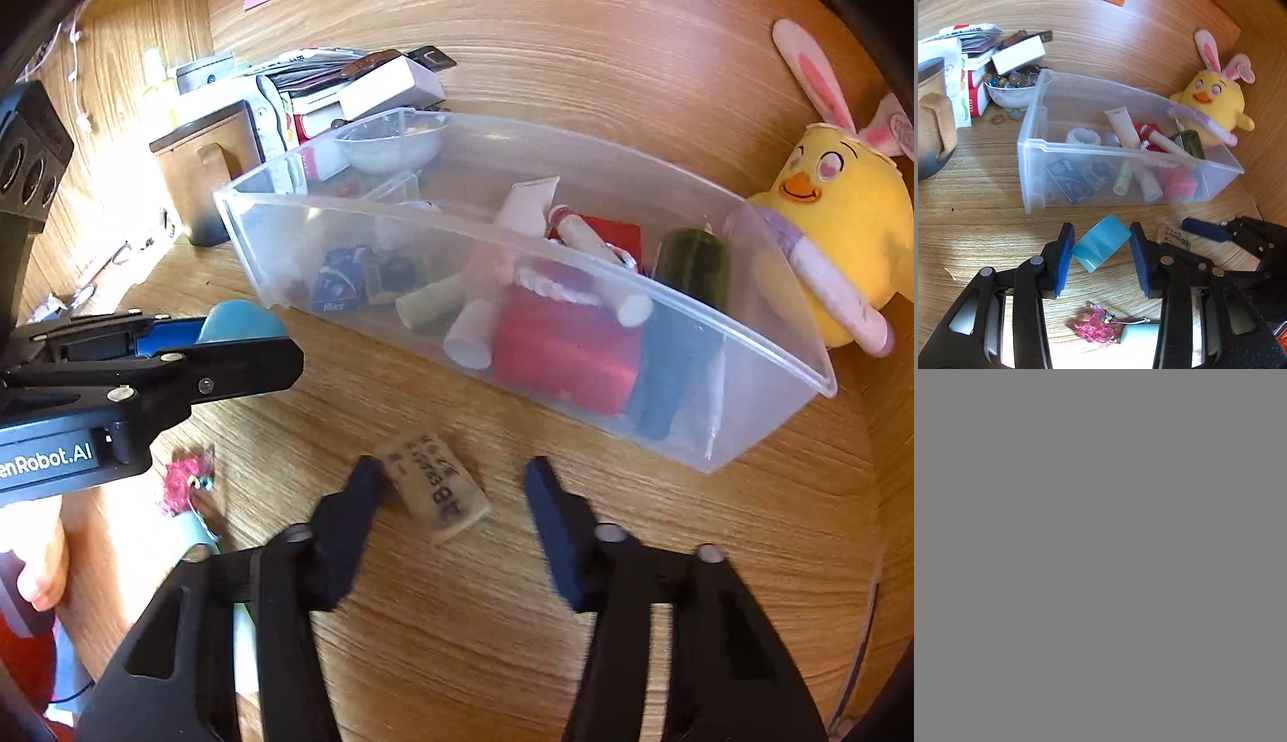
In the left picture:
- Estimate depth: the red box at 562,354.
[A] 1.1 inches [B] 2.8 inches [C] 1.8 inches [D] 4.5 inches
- D
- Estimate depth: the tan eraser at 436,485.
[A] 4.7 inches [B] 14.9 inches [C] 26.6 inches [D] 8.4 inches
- A
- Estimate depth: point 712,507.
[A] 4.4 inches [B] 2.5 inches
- A
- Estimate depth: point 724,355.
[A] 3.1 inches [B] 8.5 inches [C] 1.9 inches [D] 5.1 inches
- A
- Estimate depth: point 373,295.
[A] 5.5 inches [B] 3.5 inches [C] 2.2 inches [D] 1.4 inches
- A
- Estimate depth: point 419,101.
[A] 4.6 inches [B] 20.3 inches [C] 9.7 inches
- C
